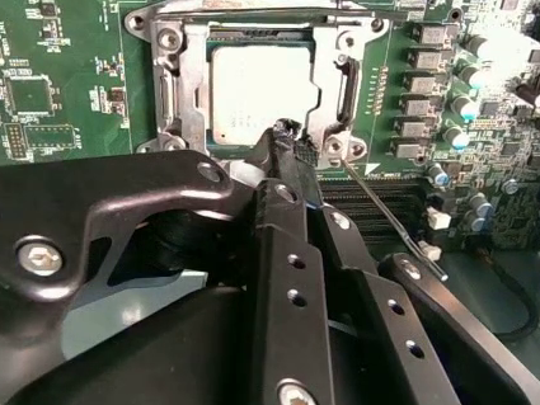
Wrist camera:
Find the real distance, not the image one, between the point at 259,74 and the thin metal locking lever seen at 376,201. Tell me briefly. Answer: I get 8.6 cm.
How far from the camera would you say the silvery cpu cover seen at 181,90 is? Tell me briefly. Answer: 19.7 cm.
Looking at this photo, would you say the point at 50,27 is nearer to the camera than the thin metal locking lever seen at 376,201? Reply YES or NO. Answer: YES
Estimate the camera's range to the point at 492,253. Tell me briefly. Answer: It's about 27.4 cm away.
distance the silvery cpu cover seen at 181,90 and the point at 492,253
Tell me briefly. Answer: They're about 18.6 cm apart.
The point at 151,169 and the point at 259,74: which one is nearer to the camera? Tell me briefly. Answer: the point at 151,169
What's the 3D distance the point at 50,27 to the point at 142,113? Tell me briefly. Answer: Roughly 4.8 cm.
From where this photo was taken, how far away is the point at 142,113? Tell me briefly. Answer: Roughly 20.8 cm from the viewpoint.
